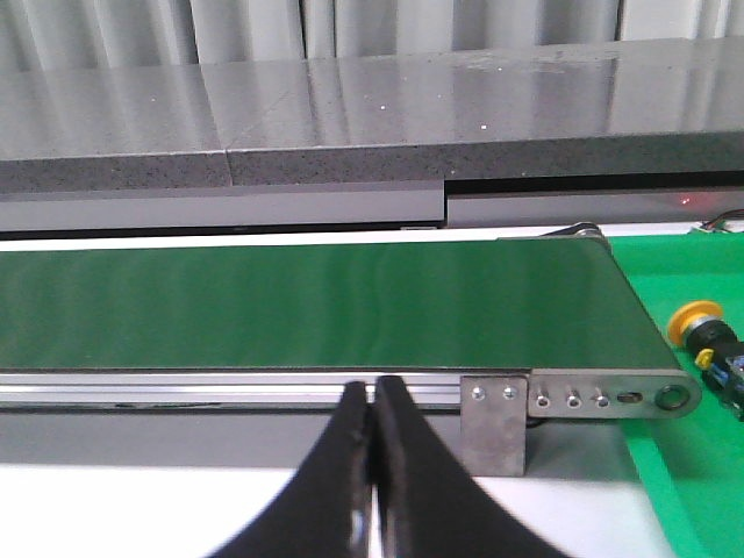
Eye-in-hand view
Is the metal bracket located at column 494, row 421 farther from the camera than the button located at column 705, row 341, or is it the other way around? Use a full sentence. Of the metal bracket located at column 494, row 421 and the button located at column 705, row 341, the more distant from the viewpoint is the button.
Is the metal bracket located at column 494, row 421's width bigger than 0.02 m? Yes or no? Yes.
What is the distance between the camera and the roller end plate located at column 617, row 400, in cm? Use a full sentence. From where the picture was taken, the roller end plate located at column 617, row 400 is about 28.6 cm away.
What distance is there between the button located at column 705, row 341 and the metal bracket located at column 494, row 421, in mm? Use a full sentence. The button located at column 705, row 341 and the metal bracket located at column 494, row 421 are 165 mm apart.
